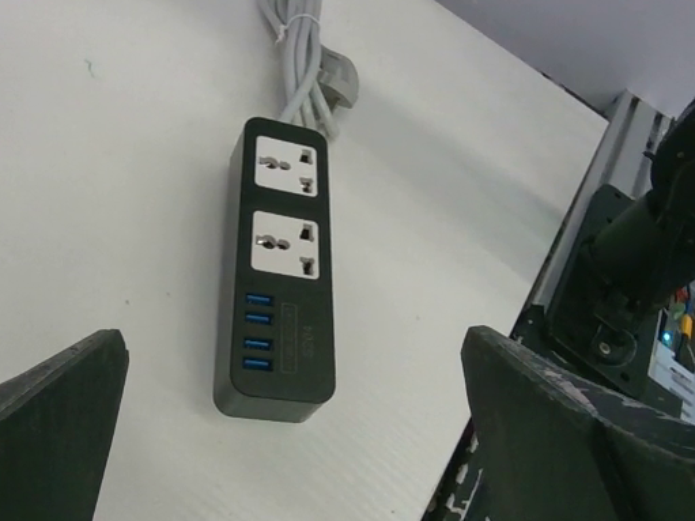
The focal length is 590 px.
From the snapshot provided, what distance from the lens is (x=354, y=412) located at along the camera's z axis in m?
0.292

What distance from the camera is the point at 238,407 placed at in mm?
254

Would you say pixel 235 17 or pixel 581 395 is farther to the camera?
pixel 235 17

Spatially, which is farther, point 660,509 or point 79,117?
point 79,117

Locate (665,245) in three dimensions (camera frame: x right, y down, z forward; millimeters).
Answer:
(195, -9, 376)

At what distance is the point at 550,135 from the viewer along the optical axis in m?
0.534

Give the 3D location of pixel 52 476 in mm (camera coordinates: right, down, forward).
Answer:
(-52, 38, 100)

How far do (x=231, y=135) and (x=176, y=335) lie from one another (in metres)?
0.151

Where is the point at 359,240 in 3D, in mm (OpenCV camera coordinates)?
(7, -12, 363)

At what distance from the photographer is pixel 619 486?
0.080 m

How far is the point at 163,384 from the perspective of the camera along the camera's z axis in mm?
260

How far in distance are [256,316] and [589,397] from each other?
0.594ft

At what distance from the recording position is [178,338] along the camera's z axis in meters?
0.276

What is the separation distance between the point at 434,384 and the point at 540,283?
135mm

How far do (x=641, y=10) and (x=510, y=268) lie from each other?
37.8cm

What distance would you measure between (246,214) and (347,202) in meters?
0.106

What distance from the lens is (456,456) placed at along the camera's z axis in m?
0.304

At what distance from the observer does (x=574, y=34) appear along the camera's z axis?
65.1 centimetres

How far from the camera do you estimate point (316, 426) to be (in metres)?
0.279

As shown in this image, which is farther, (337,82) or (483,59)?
(483,59)

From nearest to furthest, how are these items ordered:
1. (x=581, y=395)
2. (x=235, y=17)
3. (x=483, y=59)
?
(x=581, y=395) → (x=235, y=17) → (x=483, y=59)

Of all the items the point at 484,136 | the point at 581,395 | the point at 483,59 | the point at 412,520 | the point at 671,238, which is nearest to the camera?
the point at 581,395

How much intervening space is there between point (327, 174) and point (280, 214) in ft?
0.135
